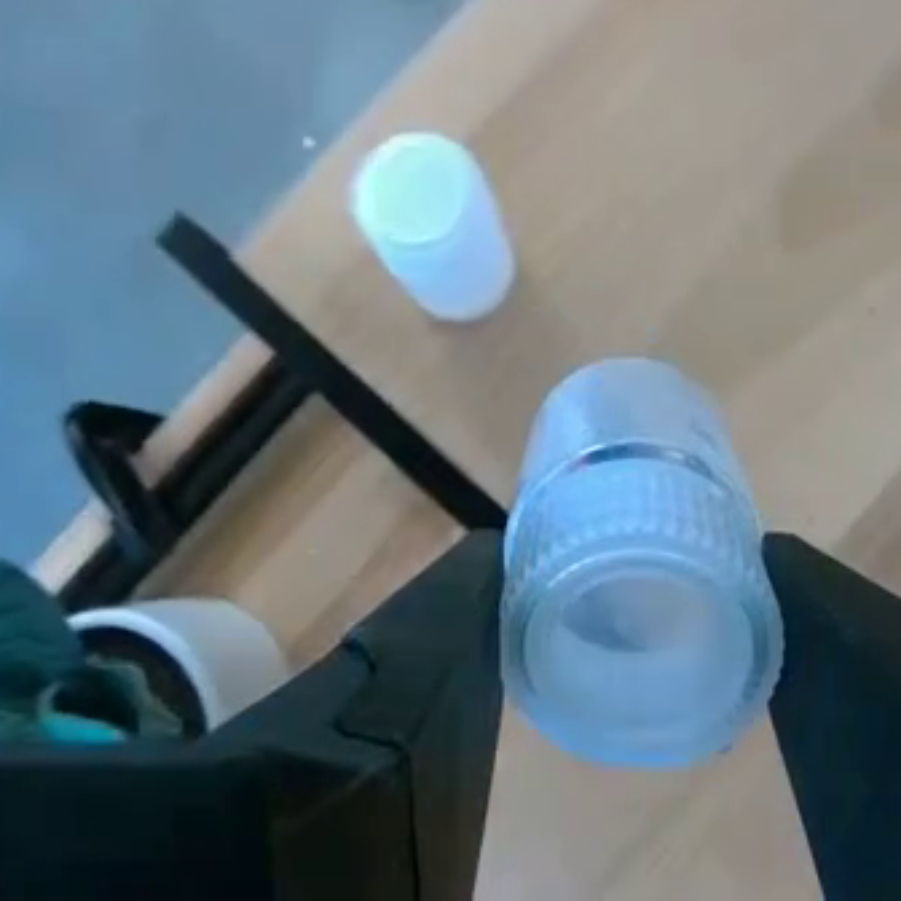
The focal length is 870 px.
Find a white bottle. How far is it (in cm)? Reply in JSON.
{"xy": [639, 575], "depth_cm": 9.2}
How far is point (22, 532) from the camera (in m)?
1.31
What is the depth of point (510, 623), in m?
0.09
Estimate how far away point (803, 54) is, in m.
0.26
